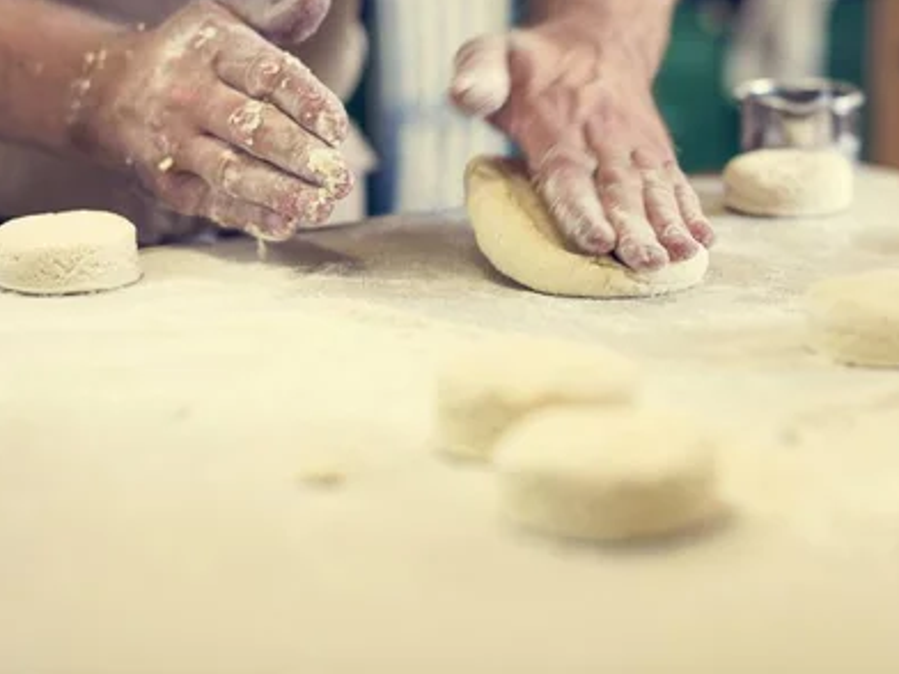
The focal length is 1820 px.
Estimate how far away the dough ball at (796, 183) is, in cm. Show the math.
Edges: (722, 182), (854, 182)
True size across the line of sight ≈ 10.3 cm
Size in pixels = 854 - 722 = 132 px
Depth = focal length · true size / size in pixels = 1820 · 10.3 / 132 = 142.0 cm
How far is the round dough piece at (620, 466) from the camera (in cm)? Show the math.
Edges: (493, 465), (717, 466)
True size across the line of sight ≈ 9.8 cm
Size in pixels = √((717 - 493)² + (466 - 465)²) = 224 px
Depth = focal length · true size / size in pixels = 1820 · 9.8 / 224 = 79.6 cm
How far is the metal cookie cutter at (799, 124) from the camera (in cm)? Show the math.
Edges: (733, 95), (864, 105)
True size across the line of sight ≈ 11.2 cm
Size in pixels = √((864 - 733)² + (105 - 95)²) = 131 px
Depth = focal length · true size / size in pixels = 1820 · 11.2 / 131 = 155.6 cm
